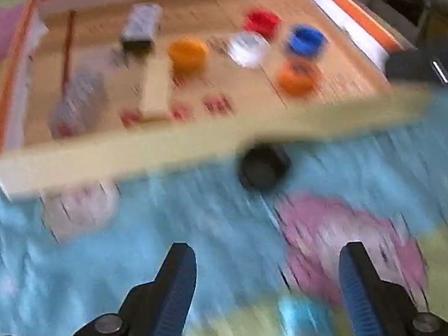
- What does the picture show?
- A blurry view past two dark gripper fingers shows a wooden tray holding small colorful round items, on a mostly blue patterned cloth with a black round object lying just outside the tray.
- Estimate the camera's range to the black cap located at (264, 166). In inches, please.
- 7.9 inches.
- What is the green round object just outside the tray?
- It's black, not green; it looks like a small cap or cup.
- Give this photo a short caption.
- Gripper above a patterned cloth and wooden tray
